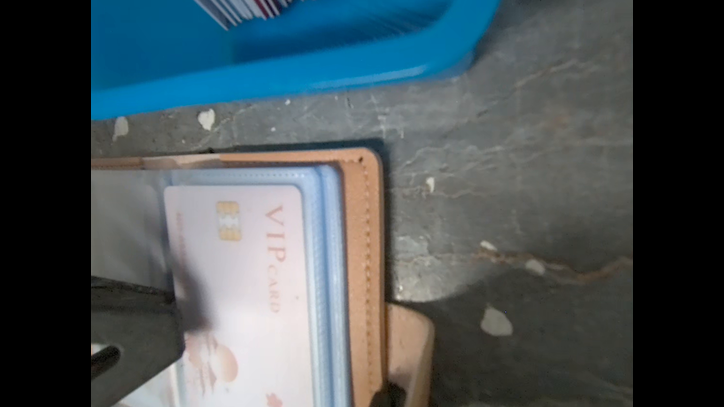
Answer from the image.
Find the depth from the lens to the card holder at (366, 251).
9.0 centimetres
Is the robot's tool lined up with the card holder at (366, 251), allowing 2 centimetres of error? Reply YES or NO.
NO
